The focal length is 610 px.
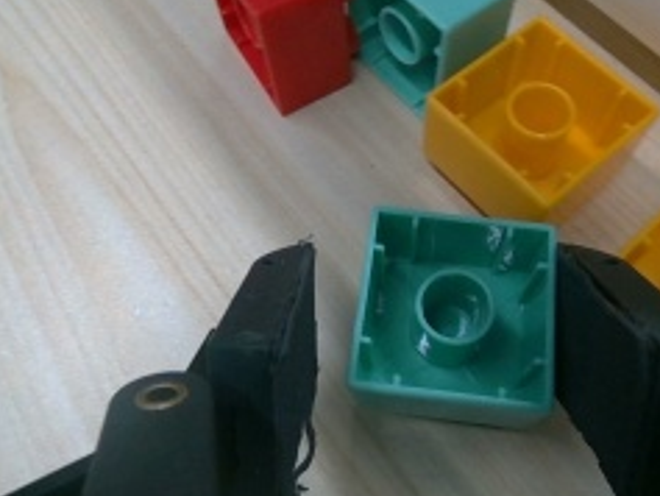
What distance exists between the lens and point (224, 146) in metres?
0.140

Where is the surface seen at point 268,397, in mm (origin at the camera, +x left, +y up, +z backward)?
(7, -17, -70)

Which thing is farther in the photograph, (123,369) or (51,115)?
(51,115)

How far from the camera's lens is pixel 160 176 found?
138 mm

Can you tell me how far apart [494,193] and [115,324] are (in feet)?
0.258

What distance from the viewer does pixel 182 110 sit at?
0.145 m

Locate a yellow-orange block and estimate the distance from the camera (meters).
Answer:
(536, 121), 0.118 meters

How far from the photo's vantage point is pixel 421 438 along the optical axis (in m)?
0.110

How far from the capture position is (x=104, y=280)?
0.422ft

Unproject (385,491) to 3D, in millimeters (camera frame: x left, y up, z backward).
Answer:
(-10, -43, -107)

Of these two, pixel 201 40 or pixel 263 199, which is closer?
pixel 263 199

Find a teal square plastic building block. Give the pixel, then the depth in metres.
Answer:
[455, 316], 0.094 metres

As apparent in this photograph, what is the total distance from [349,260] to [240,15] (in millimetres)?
59

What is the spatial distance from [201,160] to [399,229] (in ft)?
0.205

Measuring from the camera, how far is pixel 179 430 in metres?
0.062

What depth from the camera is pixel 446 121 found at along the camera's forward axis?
0.111 metres

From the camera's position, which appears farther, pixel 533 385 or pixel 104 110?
pixel 104 110

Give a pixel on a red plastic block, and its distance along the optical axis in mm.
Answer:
(271, 9), 115 mm

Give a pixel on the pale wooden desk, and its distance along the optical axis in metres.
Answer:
(1, 196), 0.139 metres

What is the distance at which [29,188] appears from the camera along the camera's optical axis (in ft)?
0.457

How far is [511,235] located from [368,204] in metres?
0.046
